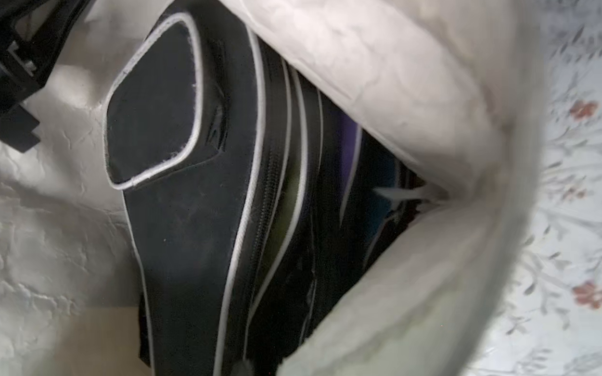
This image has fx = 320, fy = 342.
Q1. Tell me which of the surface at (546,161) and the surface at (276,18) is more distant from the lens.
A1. the surface at (546,161)

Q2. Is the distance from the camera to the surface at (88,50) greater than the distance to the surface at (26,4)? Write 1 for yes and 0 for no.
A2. 1

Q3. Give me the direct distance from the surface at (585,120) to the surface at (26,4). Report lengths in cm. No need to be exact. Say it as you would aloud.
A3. thirty-seven centimetres

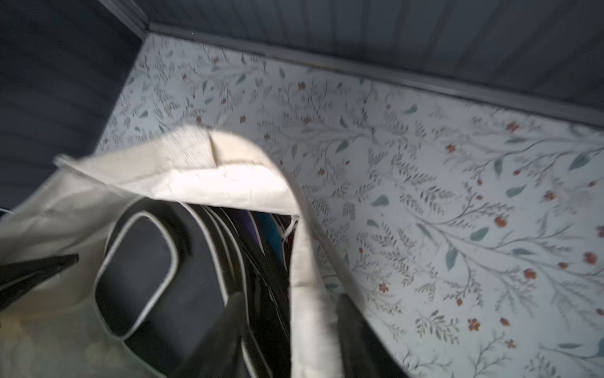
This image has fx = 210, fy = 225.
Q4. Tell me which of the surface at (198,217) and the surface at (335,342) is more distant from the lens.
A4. the surface at (198,217)

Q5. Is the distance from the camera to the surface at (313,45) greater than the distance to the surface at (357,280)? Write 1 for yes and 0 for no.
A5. 1

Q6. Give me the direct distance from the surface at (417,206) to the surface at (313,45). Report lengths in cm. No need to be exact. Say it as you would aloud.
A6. thirty-five centimetres

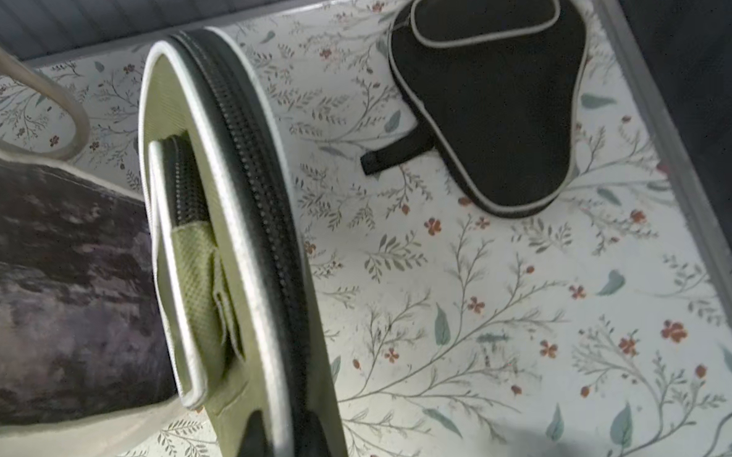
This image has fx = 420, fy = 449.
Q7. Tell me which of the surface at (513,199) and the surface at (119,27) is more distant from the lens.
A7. the surface at (119,27)

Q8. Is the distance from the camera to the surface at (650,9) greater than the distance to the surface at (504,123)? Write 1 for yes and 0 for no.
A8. 1

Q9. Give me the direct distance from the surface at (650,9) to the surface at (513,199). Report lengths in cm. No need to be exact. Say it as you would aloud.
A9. twenty-eight centimetres

